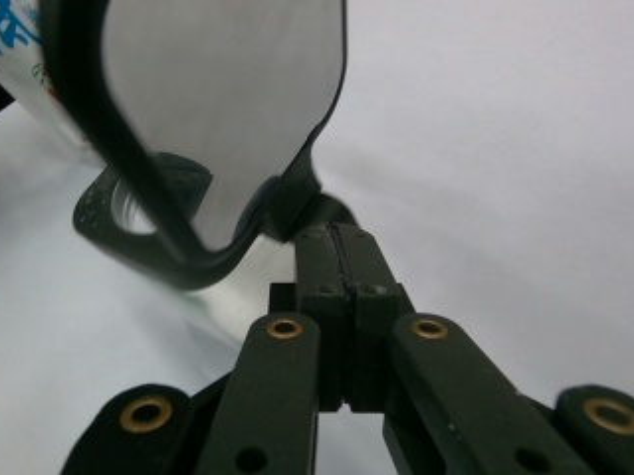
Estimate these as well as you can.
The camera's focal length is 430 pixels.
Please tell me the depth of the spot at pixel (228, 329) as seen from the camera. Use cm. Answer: 20.5 centimetres.
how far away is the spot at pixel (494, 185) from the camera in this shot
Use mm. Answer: 209 millimetres, roughly.
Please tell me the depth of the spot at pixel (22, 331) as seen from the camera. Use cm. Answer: About 24.5 centimetres from the camera.
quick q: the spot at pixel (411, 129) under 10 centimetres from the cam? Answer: Nope
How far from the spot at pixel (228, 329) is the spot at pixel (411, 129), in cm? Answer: I'd say 14.9 centimetres.
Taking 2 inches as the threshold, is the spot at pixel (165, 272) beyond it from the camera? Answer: Yep
